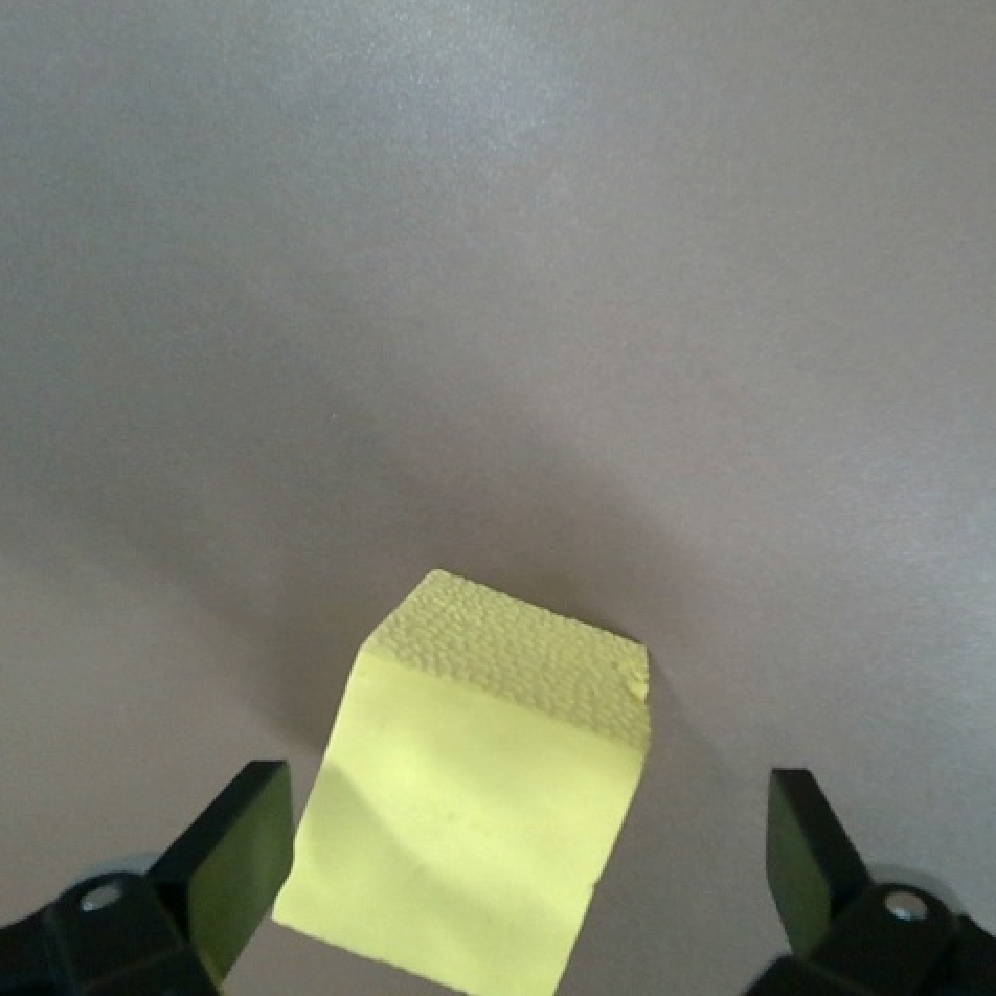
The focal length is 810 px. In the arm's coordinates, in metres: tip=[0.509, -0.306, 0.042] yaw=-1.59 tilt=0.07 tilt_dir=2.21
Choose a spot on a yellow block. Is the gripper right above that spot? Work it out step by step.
Yellow block: at (480, 775)
Spot straight below the gripper: (531, 809)
Gap right in the picture ≈ -0.008 m
Gap up in the picture ≈ 0.012 m
Picture right, in the arm's axes = (cos(yaw), sin(yaw)) = (cos(-1.59), sin(-1.59)) = (-0.019, -1.000)
Picture up, in the arm's axes = (-sin(yaw), cos(yaw)) = (1.000, -0.019)
Move = gap right × picture right + gap up × picture up = -0.008 × (-0.019, -1.000) + 0.012 × (1.000, -0.019) = (0.012, 0.008) m
Goal = tip + move = (0.509, -0.306) + (0.012, 0.008) = (0.521, -0.298) m
Length of the move = √(0.012² + 0.008²) = 0.014 m
Lined up (within 0.02 m)? 0.014 < 0.02, so yes
